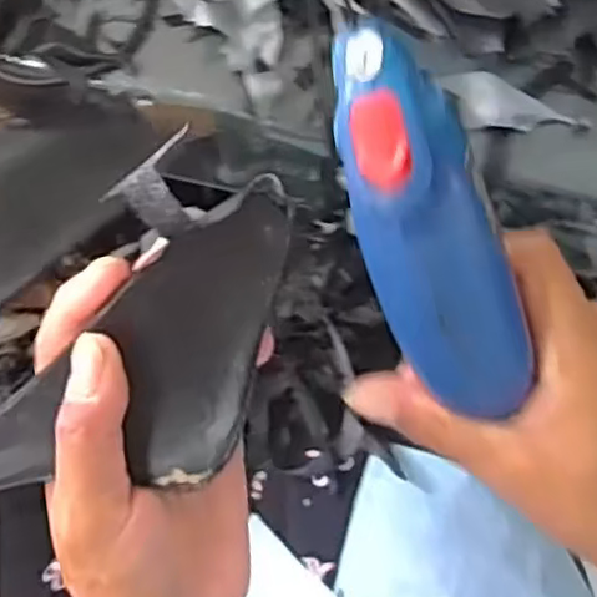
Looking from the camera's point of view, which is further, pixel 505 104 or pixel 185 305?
pixel 505 104

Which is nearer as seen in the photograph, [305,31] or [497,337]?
[497,337]

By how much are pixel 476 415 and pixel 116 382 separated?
0.378 feet

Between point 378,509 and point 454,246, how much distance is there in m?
0.337

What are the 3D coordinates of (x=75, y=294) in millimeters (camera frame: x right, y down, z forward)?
(-72, -2, 259)

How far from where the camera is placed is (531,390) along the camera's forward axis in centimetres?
26.5

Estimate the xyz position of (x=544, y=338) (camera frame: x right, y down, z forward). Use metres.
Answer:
(0.078, 0.011, 0.262)

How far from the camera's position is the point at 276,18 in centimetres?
44.5

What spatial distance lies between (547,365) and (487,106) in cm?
23.2

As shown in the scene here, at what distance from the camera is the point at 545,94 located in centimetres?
46.6

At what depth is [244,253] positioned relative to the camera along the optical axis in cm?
25.6

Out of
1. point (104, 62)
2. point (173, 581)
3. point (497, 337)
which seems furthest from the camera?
point (104, 62)

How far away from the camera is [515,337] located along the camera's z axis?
0.831 feet

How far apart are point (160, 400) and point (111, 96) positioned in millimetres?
253

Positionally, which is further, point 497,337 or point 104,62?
point 104,62

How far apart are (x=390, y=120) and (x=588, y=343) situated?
10.3 cm

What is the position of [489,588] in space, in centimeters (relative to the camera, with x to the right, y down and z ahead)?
(11.0, 16.3, 50.9)

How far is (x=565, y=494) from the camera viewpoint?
0.873 feet

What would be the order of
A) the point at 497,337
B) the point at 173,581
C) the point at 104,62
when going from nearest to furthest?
the point at 497,337
the point at 173,581
the point at 104,62

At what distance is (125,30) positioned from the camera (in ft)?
1.513

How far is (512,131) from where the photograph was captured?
449mm

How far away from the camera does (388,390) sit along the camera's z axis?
28.1 cm

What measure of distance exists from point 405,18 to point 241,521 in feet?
1.000
